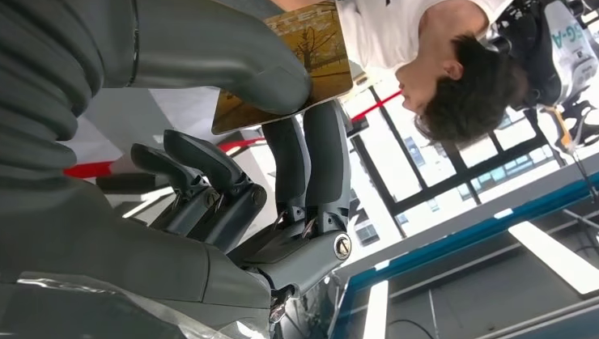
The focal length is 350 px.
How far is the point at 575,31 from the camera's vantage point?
5.287 ft

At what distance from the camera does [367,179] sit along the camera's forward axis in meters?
5.151

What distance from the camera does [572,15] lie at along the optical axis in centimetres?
161.1

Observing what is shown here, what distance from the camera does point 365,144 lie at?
5132 millimetres

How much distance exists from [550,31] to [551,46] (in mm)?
76

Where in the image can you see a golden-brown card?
[310,45]

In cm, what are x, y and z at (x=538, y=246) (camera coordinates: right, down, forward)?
(200.0, 64.3, 281.5)

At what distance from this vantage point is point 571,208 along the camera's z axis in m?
3.584

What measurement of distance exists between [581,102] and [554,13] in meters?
0.471

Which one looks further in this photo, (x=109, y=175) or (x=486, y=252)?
(x=486, y=252)

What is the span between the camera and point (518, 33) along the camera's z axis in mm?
1630

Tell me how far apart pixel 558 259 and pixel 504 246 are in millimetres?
1253

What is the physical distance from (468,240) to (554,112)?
8.172ft

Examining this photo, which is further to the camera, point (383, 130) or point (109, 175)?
point (383, 130)

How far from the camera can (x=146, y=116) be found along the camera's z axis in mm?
1148

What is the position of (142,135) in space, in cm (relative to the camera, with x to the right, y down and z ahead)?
(-47.6, -10.2, 107.1)

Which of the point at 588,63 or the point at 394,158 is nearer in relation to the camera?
the point at 588,63

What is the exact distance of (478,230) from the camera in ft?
12.362
